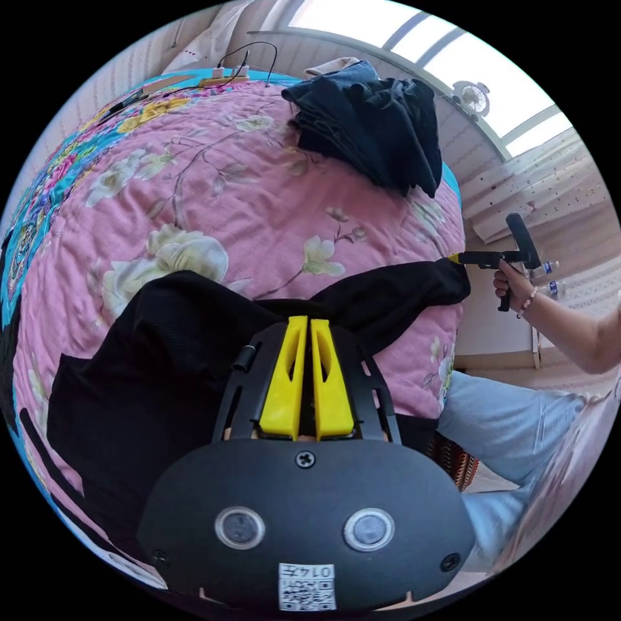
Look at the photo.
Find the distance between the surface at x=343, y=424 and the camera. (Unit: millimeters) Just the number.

62

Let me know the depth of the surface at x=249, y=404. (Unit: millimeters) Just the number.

66

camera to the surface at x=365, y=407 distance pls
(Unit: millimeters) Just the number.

68

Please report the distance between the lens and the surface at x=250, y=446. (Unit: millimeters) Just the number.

49

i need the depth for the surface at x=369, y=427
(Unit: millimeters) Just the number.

60

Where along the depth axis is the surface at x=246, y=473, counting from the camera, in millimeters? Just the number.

41

